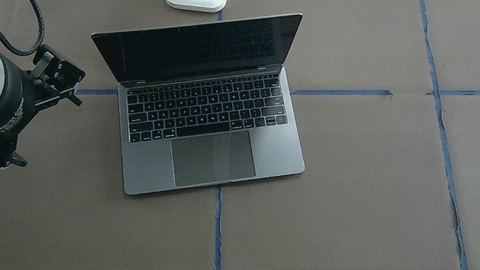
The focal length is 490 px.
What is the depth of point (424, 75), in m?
0.912
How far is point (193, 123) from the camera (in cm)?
86.2
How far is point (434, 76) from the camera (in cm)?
91.1
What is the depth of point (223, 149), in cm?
85.1
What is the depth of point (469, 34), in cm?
94.1
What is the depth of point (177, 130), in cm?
85.7
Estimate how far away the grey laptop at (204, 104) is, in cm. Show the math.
Opposite edges: (196, 23), (213, 185)
Actual size: about 30.6 cm
Size in pixels = sqrt((213 - 196)^2 + (185 - 23)^2) = 163 px
Depth = focal length * actual size / size in pixels = 490 * 30.6 / 163 = 92.0 cm
